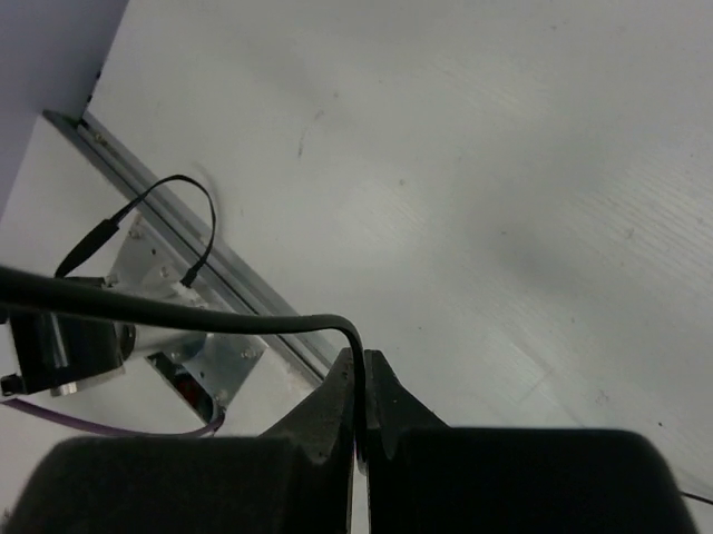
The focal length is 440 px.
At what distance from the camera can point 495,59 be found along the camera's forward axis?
30.0 cm

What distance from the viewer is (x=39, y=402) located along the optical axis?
563 millimetres

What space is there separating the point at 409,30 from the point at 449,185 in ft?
0.389

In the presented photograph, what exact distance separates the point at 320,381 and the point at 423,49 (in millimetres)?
295

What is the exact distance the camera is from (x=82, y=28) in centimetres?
46.2

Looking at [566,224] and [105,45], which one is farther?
[105,45]

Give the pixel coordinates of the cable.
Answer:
(223, 320)

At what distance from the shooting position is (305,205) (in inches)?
14.75

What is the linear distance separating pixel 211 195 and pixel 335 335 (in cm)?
18.1

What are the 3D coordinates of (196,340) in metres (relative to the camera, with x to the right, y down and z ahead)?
(-0.160, 0.069, 0.424)

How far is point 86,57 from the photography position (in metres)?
0.484

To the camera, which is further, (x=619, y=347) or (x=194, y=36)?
(x=194, y=36)

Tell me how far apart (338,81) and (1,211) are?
474 millimetres

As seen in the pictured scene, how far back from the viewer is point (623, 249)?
281mm

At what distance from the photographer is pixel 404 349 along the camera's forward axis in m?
0.352

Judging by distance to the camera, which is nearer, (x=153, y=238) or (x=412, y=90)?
(x=412, y=90)

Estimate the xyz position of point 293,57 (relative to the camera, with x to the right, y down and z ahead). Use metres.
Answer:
(-0.057, -0.178, 0.364)

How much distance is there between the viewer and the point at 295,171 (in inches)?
14.77
